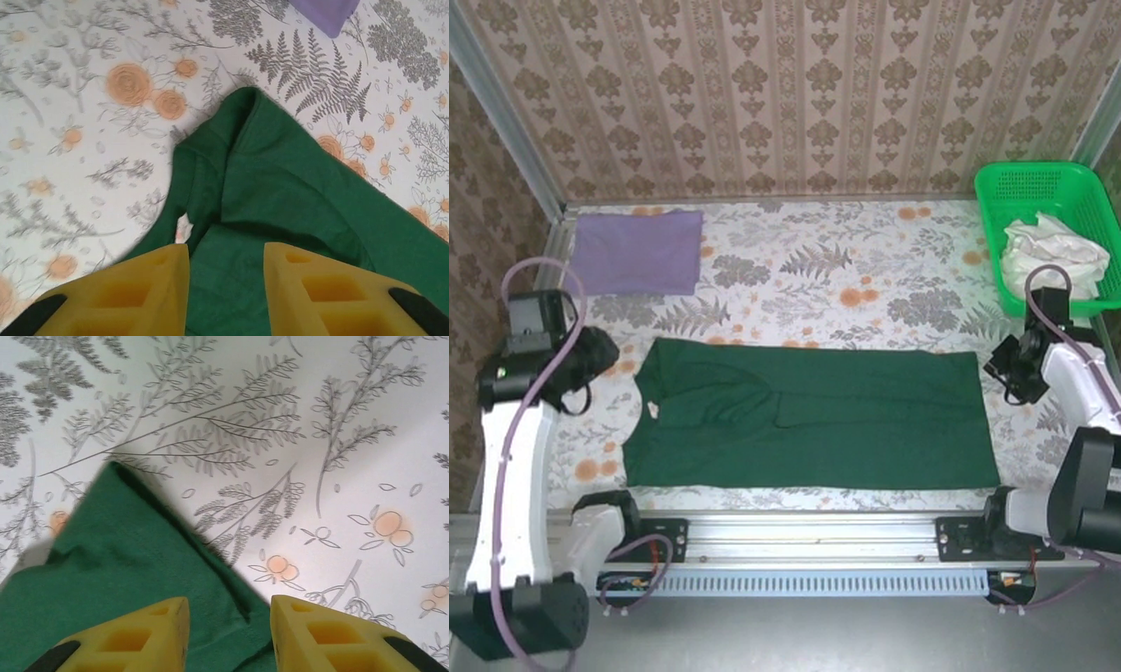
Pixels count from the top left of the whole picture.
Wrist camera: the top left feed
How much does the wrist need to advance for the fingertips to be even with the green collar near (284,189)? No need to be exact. 194 millimetres.
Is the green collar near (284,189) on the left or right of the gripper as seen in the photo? Looks like right.
